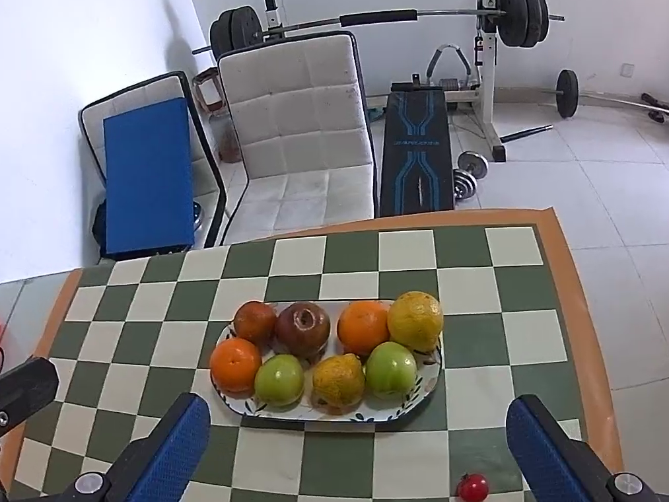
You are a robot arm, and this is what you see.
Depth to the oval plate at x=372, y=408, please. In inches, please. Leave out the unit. 17.0
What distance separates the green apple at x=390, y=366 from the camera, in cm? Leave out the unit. 41.2
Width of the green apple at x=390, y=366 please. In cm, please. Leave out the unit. 5.3
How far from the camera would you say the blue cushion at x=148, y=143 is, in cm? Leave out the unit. 100.6
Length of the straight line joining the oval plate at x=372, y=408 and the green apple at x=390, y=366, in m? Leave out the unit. 0.057
